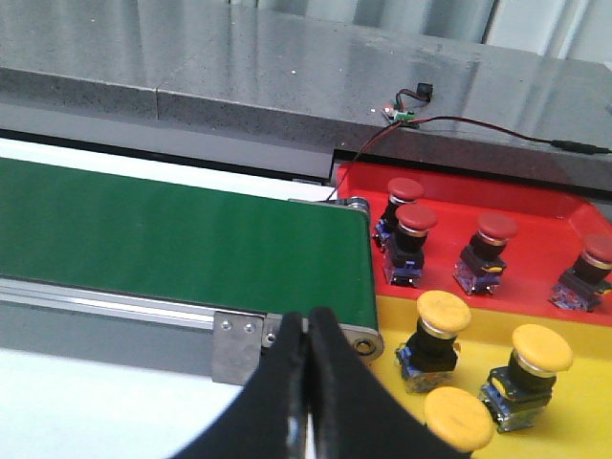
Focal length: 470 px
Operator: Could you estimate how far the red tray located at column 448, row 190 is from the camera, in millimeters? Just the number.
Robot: 604
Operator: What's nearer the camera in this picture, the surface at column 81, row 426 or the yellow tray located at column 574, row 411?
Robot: surface at column 81, row 426
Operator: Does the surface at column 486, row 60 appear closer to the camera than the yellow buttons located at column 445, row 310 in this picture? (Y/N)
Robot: N
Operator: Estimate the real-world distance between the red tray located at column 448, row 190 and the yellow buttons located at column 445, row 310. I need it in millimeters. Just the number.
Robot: 306
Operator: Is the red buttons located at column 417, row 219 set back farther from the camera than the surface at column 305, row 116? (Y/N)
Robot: N
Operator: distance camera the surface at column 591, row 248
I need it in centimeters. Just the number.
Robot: 42.1
